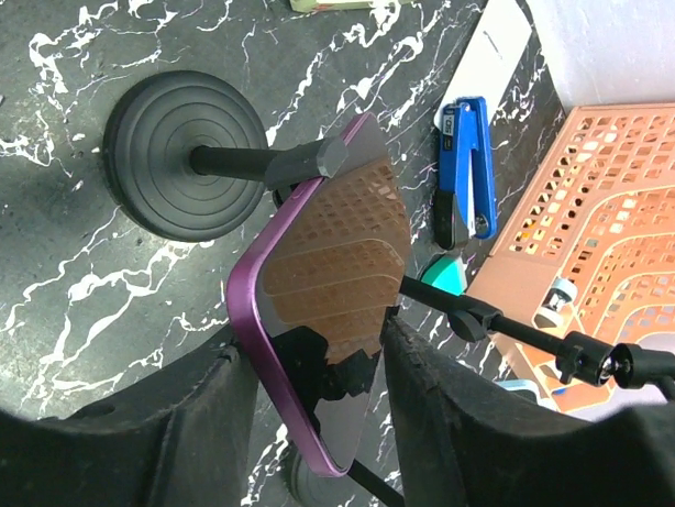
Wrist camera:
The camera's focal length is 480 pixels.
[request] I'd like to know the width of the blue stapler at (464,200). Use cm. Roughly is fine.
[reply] My estimate is 6 centimetres.
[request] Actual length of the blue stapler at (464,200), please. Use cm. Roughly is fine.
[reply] It's 14 centimetres long.
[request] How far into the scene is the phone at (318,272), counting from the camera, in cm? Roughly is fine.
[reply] Its depth is about 13 centimetres.
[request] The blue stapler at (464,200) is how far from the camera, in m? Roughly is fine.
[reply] That's 0.48 metres.
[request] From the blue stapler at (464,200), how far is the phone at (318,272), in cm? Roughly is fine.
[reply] Just about 39 centimetres.
